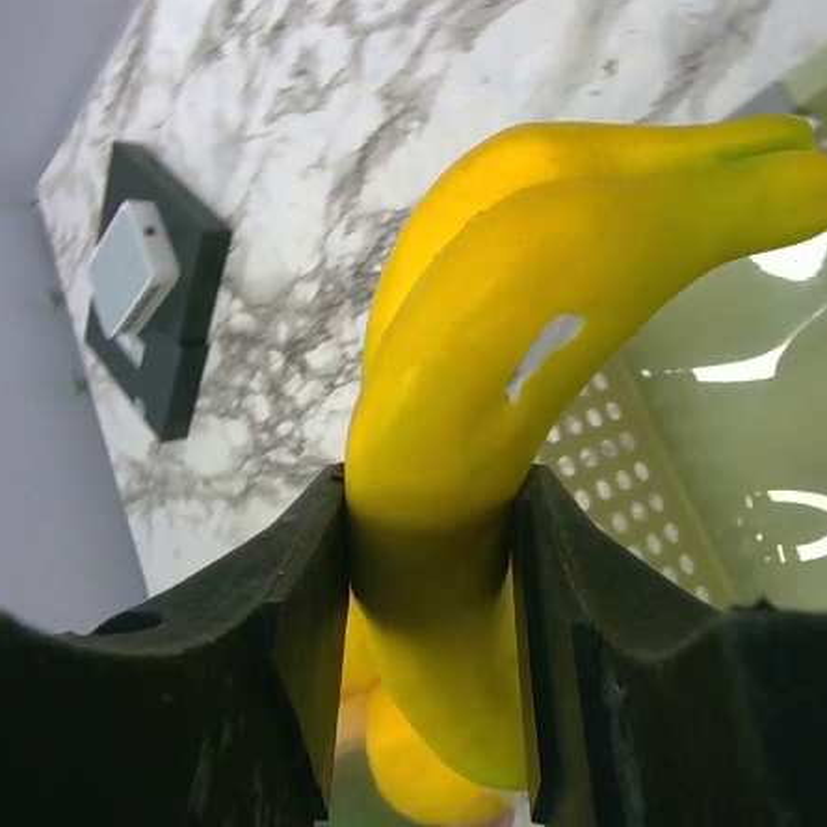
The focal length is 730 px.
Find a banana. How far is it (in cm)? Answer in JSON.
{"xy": [547, 246], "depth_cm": 10.6}
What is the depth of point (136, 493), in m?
0.722
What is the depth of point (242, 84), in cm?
52.0
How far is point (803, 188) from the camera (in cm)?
11.8
